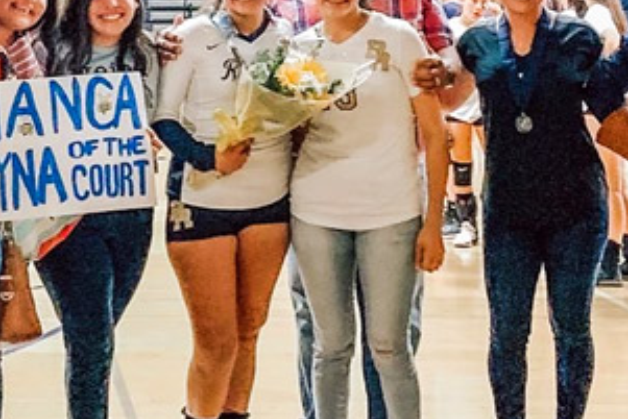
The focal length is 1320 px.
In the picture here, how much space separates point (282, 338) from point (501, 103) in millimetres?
2388

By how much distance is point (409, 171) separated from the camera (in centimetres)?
339

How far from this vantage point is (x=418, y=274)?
3511 millimetres

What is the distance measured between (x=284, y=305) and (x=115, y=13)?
131 inches

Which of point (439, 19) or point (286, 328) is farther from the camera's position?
point (286, 328)

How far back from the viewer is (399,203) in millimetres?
3360

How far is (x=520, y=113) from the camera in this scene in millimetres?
3498

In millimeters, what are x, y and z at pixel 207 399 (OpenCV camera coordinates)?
(-276, 492, 3436)

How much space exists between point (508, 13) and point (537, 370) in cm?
193

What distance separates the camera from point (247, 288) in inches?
134

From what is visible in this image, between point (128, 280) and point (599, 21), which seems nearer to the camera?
point (128, 280)

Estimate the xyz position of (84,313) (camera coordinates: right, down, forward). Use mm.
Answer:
(-577, 263, 3302)

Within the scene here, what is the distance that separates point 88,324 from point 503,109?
1218mm

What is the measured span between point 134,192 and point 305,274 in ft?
1.60

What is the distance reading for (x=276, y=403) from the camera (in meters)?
4.66

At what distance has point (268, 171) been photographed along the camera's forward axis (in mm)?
3350

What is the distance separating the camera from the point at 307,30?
138 inches

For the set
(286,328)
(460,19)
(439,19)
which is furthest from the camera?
(460,19)

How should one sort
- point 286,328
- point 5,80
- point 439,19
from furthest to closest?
1. point 286,328
2. point 439,19
3. point 5,80

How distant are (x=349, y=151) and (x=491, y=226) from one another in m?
0.48

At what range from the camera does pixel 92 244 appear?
3293 mm

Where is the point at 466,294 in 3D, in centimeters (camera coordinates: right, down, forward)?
(74, 41, 653)

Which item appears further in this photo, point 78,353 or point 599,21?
point 599,21
